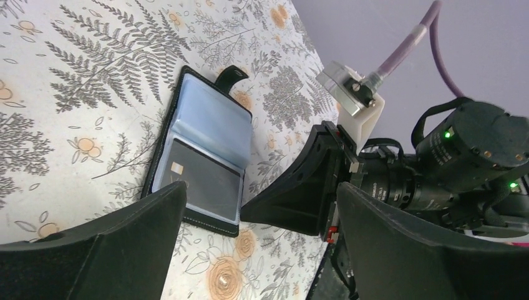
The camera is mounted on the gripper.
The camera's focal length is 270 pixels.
Is my end effector aligned on the card holder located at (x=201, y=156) inside 1.5 inches? Return JSON.
Answer:
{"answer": false}
how far forward must the claw go to be level with the card holder
Report lengths in inches. No need to be exact. Return JSON.
Answer:
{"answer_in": 3}
